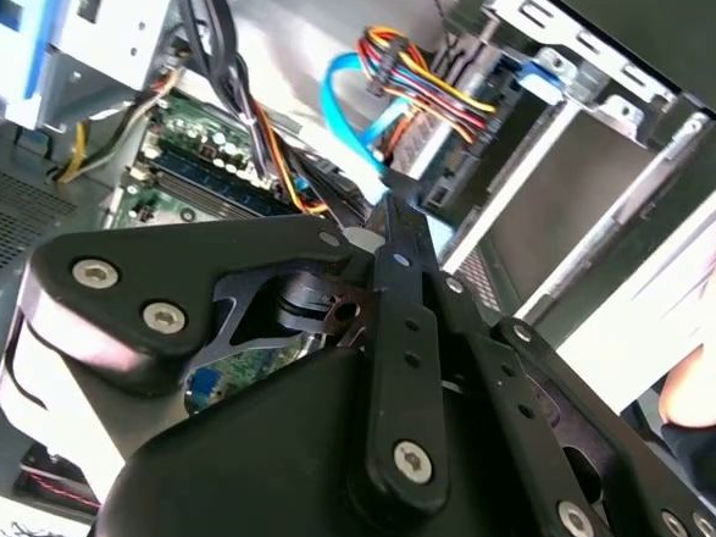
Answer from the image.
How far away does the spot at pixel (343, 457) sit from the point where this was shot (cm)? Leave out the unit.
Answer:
6.8
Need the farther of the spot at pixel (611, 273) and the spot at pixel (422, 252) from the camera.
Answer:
spot at pixel (611, 273)
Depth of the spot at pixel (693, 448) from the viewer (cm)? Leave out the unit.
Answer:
57.0
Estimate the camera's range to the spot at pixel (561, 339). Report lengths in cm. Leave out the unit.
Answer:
23.2
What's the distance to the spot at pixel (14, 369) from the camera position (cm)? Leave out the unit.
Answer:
7.7
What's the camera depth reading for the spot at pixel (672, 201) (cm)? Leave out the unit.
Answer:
19.5
